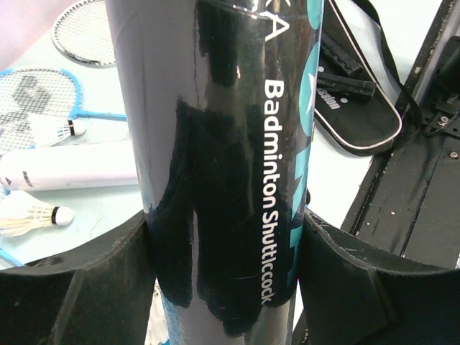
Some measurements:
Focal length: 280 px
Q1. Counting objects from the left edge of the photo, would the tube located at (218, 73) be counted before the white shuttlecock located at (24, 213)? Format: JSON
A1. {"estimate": "no"}

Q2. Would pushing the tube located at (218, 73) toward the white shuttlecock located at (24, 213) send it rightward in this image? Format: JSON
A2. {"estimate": "no"}

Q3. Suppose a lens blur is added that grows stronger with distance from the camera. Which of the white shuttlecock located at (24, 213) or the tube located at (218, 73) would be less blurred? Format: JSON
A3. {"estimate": "the tube"}

